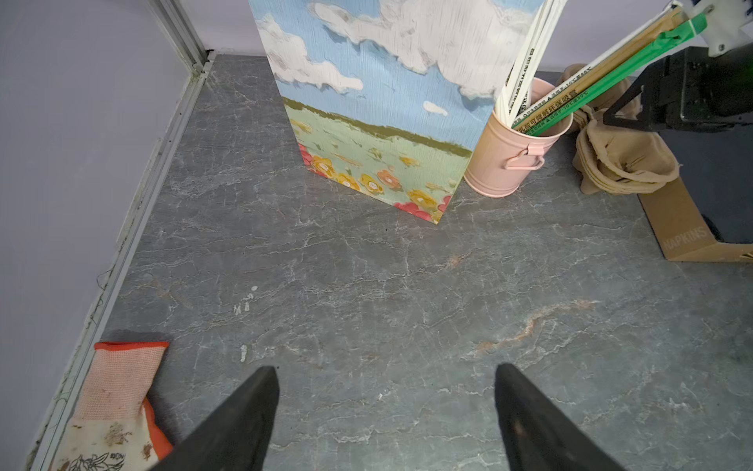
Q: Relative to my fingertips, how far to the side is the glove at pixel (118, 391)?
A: left: 10.5 inches
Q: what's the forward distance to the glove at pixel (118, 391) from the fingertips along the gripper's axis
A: 4.5 inches
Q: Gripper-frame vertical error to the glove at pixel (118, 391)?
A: down: 6.7 inches
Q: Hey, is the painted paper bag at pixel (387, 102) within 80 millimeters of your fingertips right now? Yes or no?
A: no
